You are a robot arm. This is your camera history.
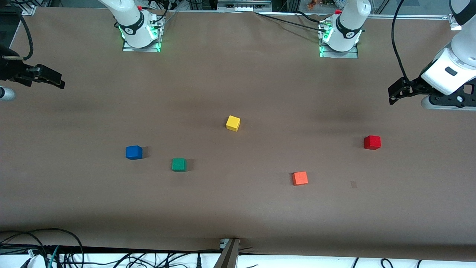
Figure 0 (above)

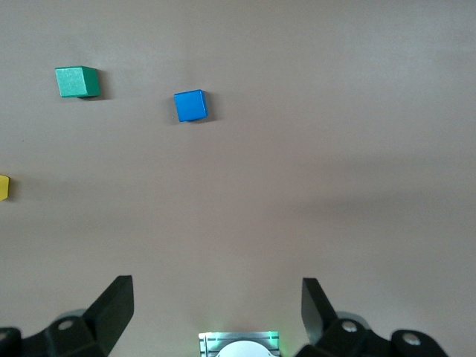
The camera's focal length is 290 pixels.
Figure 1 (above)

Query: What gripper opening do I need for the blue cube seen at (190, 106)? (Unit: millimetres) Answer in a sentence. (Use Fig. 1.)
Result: The true width of the blue cube seen at (190, 106) is 55 mm.
